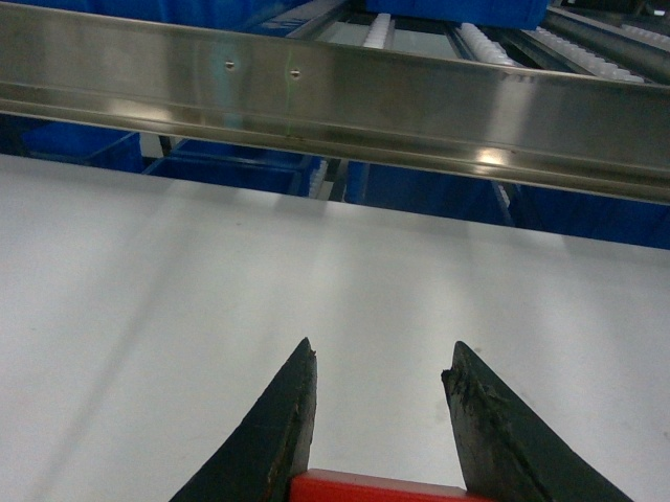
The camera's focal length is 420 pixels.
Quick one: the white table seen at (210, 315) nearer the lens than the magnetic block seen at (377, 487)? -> No.
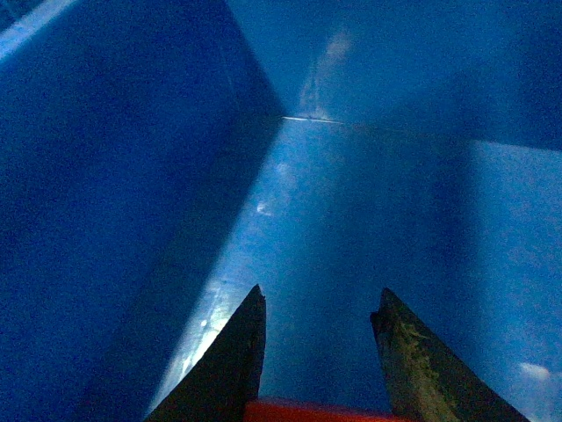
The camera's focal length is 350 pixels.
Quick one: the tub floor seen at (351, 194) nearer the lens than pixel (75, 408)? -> No.
